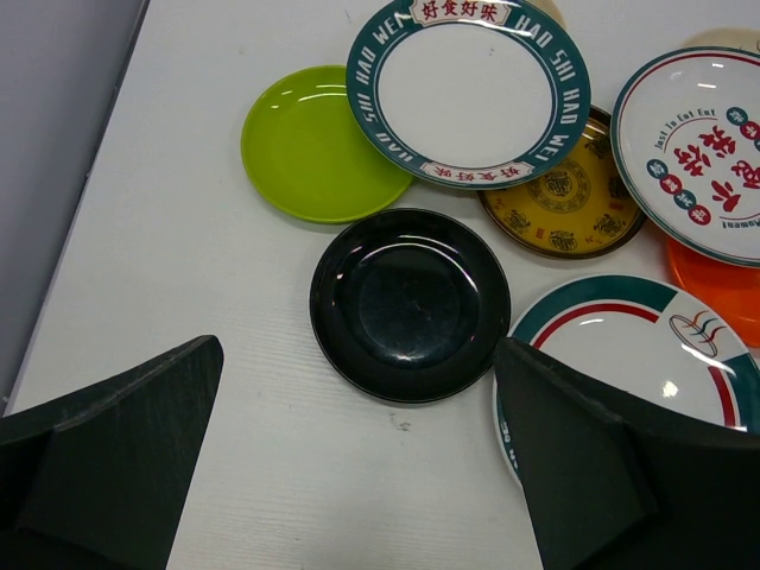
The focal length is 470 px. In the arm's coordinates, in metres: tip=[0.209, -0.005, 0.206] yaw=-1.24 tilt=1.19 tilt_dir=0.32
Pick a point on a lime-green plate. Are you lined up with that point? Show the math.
Lime-green plate: pixel (315, 143)
Spot straight below the gripper: (361, 398)
Offset right in the image ≈ -0.042 m
Offset up in the image ≈ 0.212 m
Image right, in the arm's axes = (cos(yaw), sin(yaw)) = (cos(-1.24), sin(-1.24)) = (0.325, -0.946)
Image up, in the arm's axes = (-sin(yaw), cos(yaw)) = (0.946, 0.325)
Move = offset right × image right + offset up × image up = -0.042 × (0.325, -0.946) + 0.212 × (0.946, 0.325) = (0.187, 0.109) m
New position = tip + move = (0.209, -0.005) + (0.187, 0.109) = (0.396, 0.104) m
Distance to move = √(0.187² + 0.109²) = 0.216 m
Lined up (within 0.02 m)? 0.216 ≥ 0.02, so no
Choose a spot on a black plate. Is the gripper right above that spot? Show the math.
Black plate: pixel (410, 303)
Spot straight below the gripper: (361, 398)
Offset right in the image ≈ 0.036 m
Offset up in the image ≈ 0.070 m
Image right, in the arm's axes = (cos(yaw), sin(yaw)) = (cos(-1.24), sin(-1.24)) = (0.325, -0.946)
Image up, in the arm's axes = (-sin(yaw), cos(yaw)) = (0.946, 0.325)
Move = offset right × image right + offset up × image up = 0.036 × (0.325, -0.946) + 0.070 × (0.946, 0.325) = (0.078, -0.011) m
New position = tip + move = (0.209, -0.005) + (0.078, -0.011) = (0.287, -0.016) m
Distance to move = √(0.078² + (-0.011)²) = 0.079 m
Lined up (within 0.02 m)? 0.079 ≥ 0.02, so no
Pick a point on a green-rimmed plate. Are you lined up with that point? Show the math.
Green-rimmed plate: pixel (469, 83)
Spot straight below the gripper: (361, 398)
Offset right in the image ≈ 0.088 m
Offset up in the image ≈ 0.259 m
Image right, in the arm's axes = (cos(yaw), sin(yaw)) = (cos(-1.24), sin(-1.24)) = (0.325, -0.946)
Image up, in the arm's axes = (-sin(yaw), cos(yaw)) = (0.946, 0.325)
Move = offset right × image right + offset up × image up = 0.088 × (0.325, -0.946) + 0.259 × (0.946, 0.325) = (0.274, 0.001) m
New position = tip + move = (0.209, -0.005) + (0.274, 0.001) = (0.483, -0.004) m
Distance to move = √(0.274² + 0.001²) = 0.274 m
Lined up (within 0.02 m)? 0.274 ≥ 0.02, so no
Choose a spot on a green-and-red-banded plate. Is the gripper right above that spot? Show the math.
Green-and-red-banded plate: pixel (635, 344)
Spot straight below the gripper: (361, 398)
Offset right in the image ≈ 0.209 m
Offset up in the image ≈ 0.040 m
Image right, in the arm's axes = (cos(yaw), sin(yaw)) = (cos(-1.24), sin(-1.24)) = (0.325, -0.946)
Image up, in the arm's axes = (-sin(yaw), cos(yaw)) = (0.946, 0.325)
Move = offset right × image right + offset up × image up = 0.209 × (0.325, -0.946) + 0.040 × (0.946, 0.325) = (0.106, -0.185) m
New position = tip + move = (0.209, -0.005) + (0.106, -0.185) = (0.315, -0.190) m
Distance to move = √(0.106² + (-0.185)²) = 0.213 m
Lined up (within 0.02 m)? 0.213 ≥ 0.02, so no
